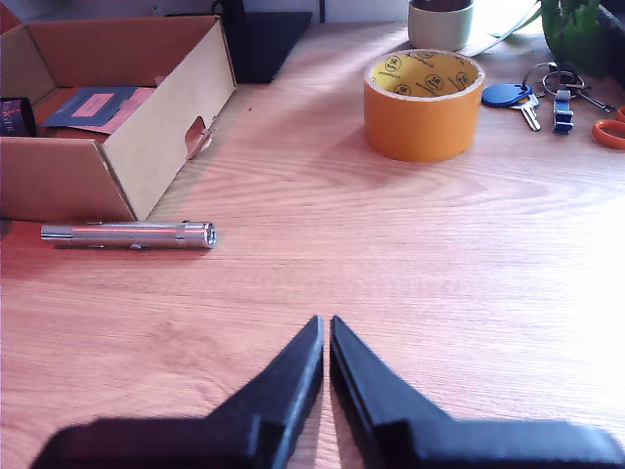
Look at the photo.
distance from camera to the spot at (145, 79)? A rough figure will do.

471mm

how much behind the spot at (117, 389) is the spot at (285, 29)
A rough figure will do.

337mm

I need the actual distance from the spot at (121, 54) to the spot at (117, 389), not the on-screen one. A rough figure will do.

360mm

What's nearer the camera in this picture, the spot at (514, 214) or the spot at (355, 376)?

the spot at (355, 376)

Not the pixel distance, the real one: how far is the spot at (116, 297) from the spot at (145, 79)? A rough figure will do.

291mm

